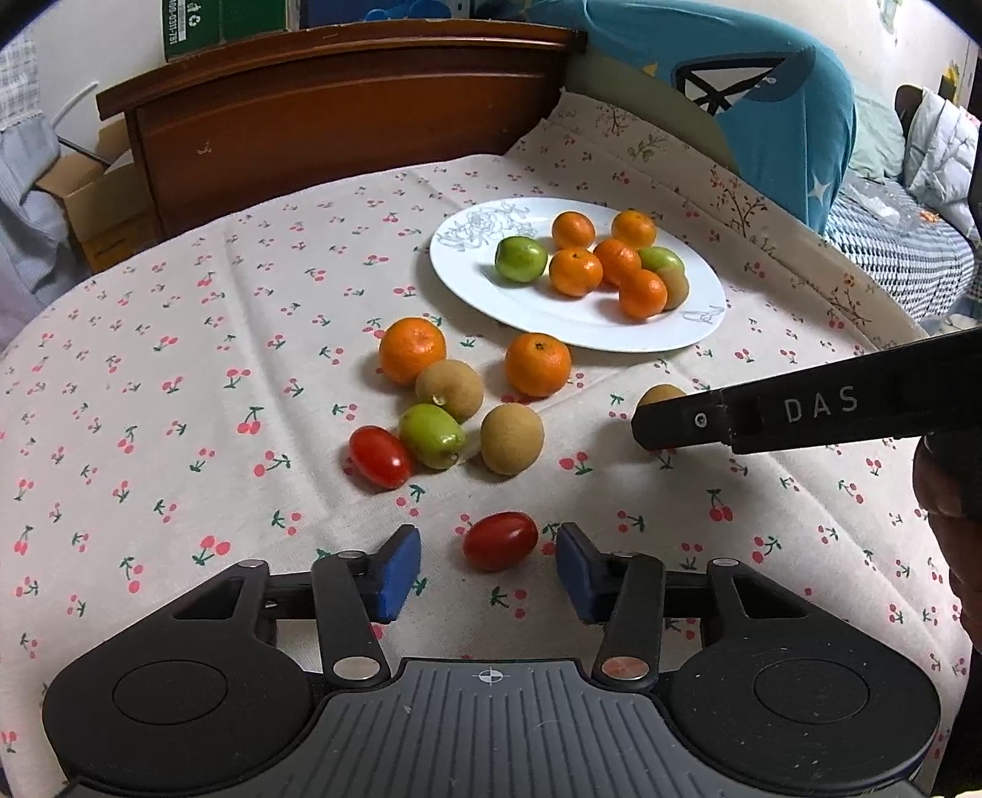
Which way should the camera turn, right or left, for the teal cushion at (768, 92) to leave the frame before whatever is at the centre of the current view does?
Left.
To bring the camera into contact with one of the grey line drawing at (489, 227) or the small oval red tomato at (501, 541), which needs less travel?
The small oval red tomato.
